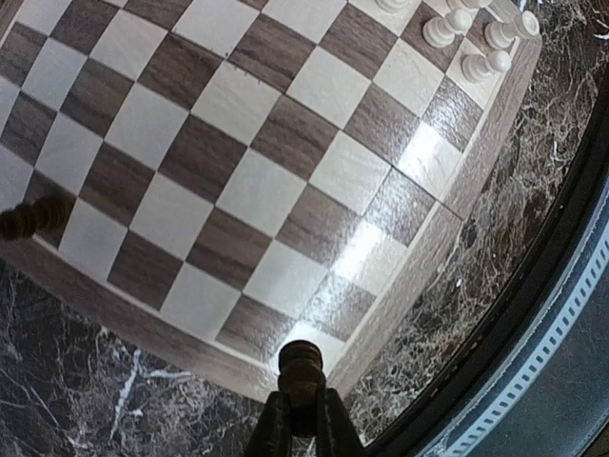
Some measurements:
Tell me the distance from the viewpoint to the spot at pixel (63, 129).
4.8 inches.
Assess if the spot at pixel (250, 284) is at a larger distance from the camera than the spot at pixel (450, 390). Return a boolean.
False
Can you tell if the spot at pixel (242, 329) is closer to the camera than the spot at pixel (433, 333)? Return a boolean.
True
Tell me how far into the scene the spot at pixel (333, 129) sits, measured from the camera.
5.6 inches.
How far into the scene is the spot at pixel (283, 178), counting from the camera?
5.6 inches.
